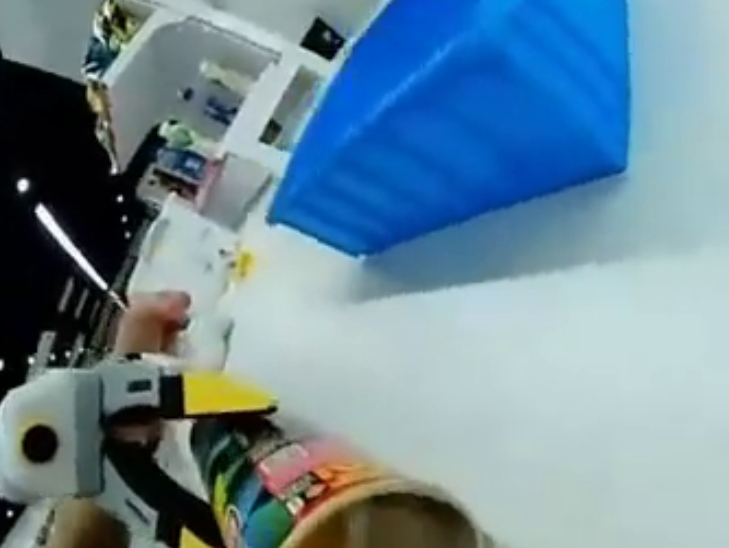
The scene depth at the point at column 40, row 411 is 7.8 in.
In this photo, of the point at column 589, row 44 and the point at column 327, row 395, the more distant one is the point at column 327, row 395.
As for the point at column 513, row 178 and the point at column 233, row 242, the farther away is the point at column 233, row 242.
In the depth comparison of the point at column 605, row 248 and the point at column 211, row 485, the closer one is the point at column 605, row 248.
